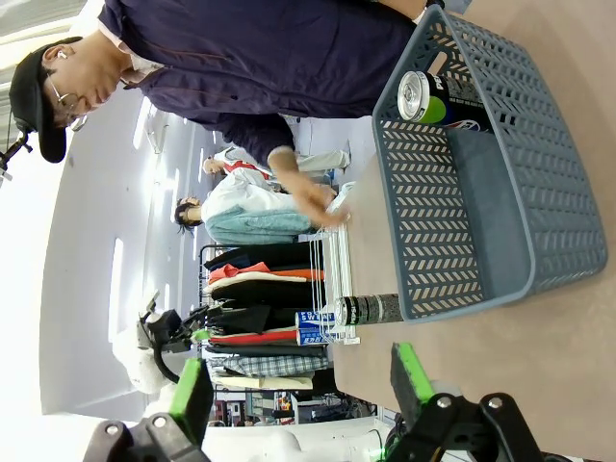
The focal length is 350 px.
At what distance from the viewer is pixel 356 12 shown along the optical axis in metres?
0.501

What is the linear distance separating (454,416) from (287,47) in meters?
0.595

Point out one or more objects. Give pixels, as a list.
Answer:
- basket (433,242)

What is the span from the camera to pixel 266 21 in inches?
19.63

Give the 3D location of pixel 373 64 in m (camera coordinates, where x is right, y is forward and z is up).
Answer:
(0.127, 0.564, 0.317)

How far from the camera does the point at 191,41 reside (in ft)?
1.676

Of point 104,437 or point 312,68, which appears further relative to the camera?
point 312,68

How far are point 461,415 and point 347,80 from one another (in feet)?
2.002

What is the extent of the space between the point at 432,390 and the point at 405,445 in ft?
0.090

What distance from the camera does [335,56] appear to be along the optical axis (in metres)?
0.550

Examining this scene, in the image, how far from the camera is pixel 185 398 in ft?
0.326

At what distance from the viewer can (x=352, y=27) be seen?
51.6 cm

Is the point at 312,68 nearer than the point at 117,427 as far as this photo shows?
No

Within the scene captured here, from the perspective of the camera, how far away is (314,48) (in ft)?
1.768

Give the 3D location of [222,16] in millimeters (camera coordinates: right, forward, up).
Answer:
(-130, 479, 365)

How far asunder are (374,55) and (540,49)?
0.309m

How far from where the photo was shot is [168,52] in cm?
52.9

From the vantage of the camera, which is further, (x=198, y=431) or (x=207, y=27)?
(x=207, y=27)
